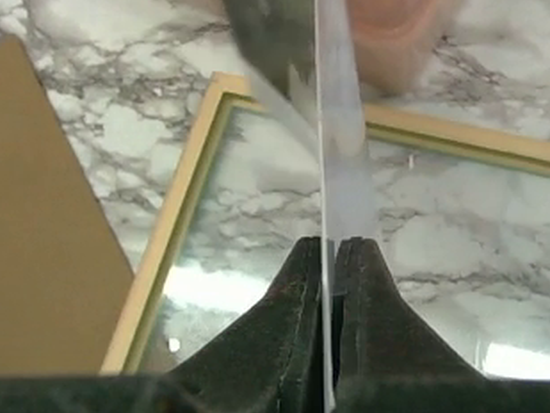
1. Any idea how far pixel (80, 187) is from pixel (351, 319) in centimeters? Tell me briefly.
Looks like 51.3cm.
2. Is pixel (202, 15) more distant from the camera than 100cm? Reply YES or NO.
NO.
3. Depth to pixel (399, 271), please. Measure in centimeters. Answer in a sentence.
It's about 50.6cm away.
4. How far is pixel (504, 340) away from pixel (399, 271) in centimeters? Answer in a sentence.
It's about 8.8cm.
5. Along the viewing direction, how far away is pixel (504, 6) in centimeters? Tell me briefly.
Estimated at 54.9cm.
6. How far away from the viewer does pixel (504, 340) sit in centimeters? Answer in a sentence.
I'd estimate 47.6cm.
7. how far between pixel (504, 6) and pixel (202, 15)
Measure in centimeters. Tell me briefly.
Around 25.8cm.
